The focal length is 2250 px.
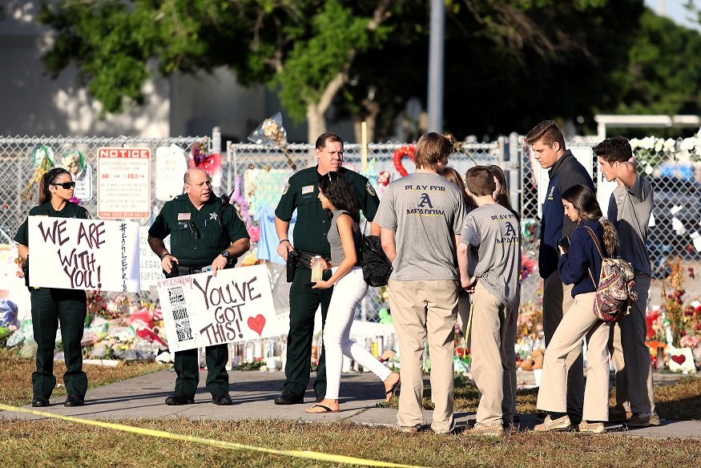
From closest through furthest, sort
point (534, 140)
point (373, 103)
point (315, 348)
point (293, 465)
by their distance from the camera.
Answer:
point (293, 465) < point (534, 140) < point (315, 348) < point (373, 103)

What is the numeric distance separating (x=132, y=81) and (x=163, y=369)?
2887 cm

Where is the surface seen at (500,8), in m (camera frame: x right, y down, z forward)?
(3.28, -4.93, 49.12)

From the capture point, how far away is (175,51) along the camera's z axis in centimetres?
4575

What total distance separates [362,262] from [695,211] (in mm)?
8776

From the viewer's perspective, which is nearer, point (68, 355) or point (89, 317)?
point (68, 355)

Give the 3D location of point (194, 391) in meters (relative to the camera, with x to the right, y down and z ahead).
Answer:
(-1.16, 1.16, 16.61)

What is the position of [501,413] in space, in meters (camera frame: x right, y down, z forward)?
(0.95, 1.12, 14.07)

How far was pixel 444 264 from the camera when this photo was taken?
539 inches

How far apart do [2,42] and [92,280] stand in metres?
42.6

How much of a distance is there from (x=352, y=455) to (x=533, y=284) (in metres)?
10.3

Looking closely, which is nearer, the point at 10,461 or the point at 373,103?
the point at 10,461

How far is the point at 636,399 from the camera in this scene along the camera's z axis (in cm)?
1498

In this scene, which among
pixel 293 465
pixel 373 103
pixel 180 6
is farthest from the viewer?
pixel 373 103

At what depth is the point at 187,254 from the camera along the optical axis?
16.3 m

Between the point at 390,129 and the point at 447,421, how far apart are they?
6329 cm

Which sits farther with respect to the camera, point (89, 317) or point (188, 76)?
point (188, 76)

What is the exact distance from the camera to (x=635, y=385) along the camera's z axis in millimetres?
14992

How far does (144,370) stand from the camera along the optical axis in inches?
799

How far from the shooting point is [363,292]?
15602mm

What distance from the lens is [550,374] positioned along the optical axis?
1420cm

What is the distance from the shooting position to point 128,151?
21984mm

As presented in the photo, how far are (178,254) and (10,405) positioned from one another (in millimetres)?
1681
